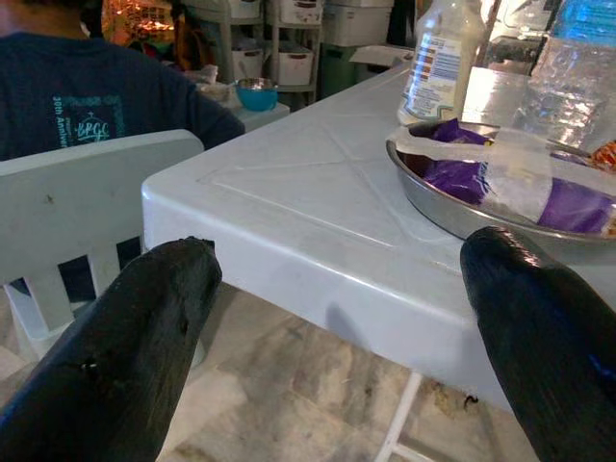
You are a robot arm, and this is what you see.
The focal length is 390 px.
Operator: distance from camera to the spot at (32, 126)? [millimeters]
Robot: Roughly 552 millimeters
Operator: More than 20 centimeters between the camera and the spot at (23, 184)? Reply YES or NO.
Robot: YES
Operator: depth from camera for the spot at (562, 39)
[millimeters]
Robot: Roughly 304 millimeters
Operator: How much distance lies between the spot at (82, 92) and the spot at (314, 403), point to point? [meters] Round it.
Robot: Roughly 0.79 meters
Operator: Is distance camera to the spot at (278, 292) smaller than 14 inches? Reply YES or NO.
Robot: YES
